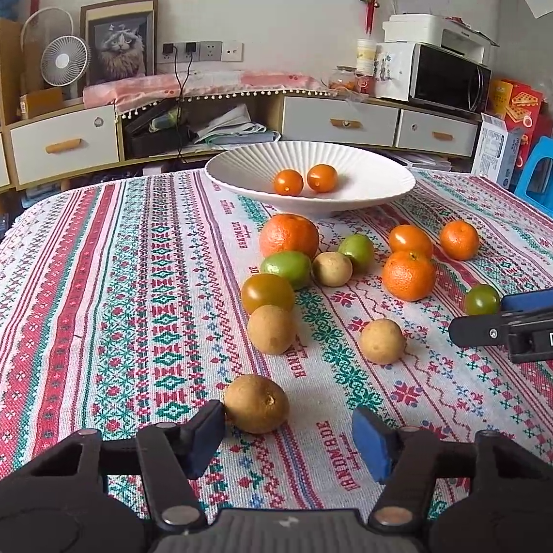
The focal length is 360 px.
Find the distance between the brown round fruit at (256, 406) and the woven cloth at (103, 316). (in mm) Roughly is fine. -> 128mm
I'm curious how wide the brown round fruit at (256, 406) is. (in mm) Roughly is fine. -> 28mm
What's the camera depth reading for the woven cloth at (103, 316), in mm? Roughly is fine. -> 209mm
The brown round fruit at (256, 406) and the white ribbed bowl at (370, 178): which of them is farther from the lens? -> the white ribbed bowl
